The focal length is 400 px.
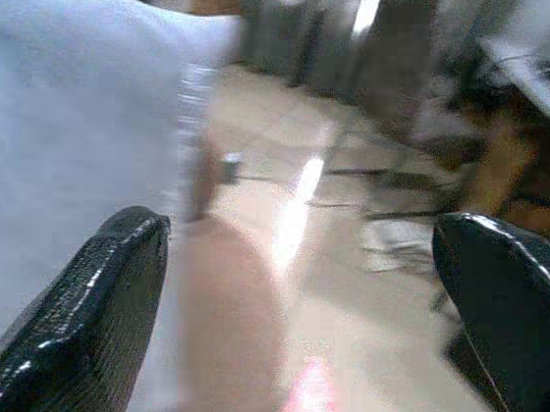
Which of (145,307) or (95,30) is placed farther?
(95,30)

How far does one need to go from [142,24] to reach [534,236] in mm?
265

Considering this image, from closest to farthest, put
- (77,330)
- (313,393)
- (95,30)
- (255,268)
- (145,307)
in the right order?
(77,330), (145,307), (95,30), (313,393), (255,268)

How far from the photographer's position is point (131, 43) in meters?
0.259

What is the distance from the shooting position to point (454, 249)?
96 mm

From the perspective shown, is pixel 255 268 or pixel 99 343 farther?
pixel 255 268

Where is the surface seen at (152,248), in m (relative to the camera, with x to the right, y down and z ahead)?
(-0.027, 0.009, 0.089)

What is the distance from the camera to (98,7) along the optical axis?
248 mm

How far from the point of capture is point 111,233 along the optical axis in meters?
0.079

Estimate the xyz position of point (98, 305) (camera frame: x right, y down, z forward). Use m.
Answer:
(-0.027, 0.015, 0.062)

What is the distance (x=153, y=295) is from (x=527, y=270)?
76 mm

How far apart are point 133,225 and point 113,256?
0.046 feet

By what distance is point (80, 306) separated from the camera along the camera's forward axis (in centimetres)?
6.1

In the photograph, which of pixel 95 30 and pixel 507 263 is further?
pixel 95 30

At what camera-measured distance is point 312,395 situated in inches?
23.16

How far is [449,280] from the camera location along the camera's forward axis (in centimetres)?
9.8

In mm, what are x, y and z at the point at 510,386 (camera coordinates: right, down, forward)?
(46, 35, 79)

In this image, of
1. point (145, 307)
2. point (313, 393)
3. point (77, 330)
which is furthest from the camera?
point (313, 393)

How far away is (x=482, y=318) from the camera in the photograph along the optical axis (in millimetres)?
86

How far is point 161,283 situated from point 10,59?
0.208 meters

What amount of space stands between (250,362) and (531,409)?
21.28 inches

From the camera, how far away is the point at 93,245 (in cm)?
7.4
